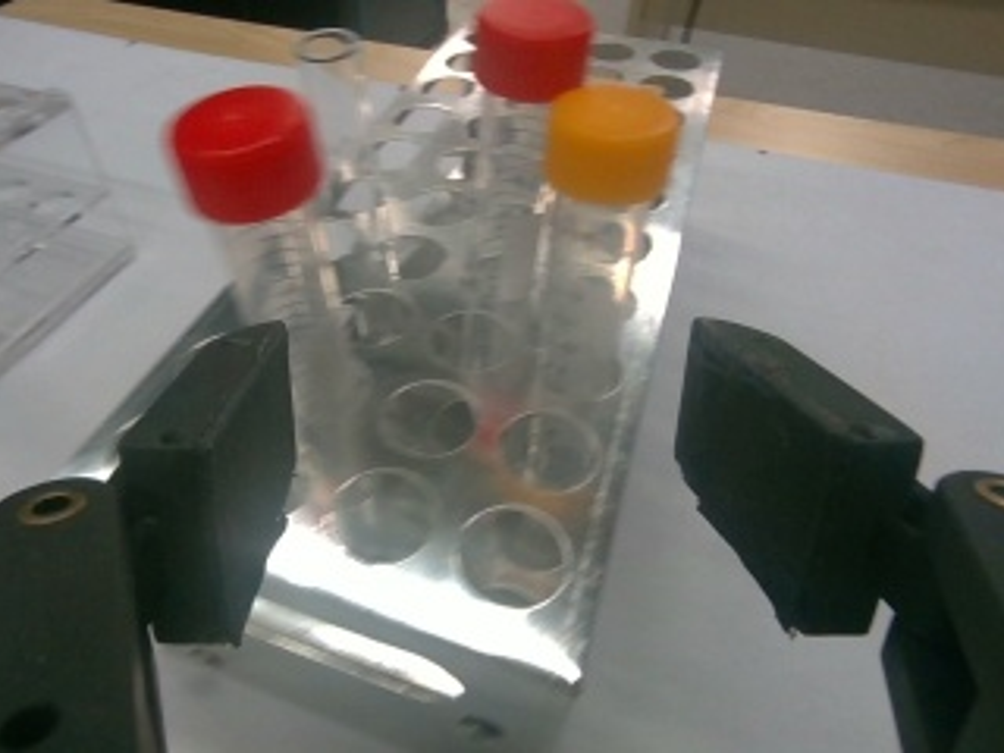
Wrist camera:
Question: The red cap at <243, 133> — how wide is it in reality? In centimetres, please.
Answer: 1.8

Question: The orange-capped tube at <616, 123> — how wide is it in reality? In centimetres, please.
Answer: 1.8

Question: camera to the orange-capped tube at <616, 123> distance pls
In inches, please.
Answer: 4.0

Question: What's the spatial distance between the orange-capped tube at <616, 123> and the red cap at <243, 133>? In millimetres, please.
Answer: 55

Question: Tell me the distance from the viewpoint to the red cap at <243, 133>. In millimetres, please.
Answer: 92

